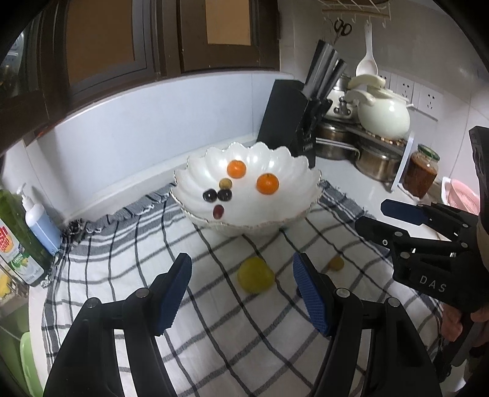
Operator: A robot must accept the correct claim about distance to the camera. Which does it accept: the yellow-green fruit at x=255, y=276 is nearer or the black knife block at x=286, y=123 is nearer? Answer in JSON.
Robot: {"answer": "the yellow-green fruit is nearer"}
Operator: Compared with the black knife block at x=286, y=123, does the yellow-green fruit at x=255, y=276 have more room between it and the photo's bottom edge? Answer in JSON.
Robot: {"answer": "no"}
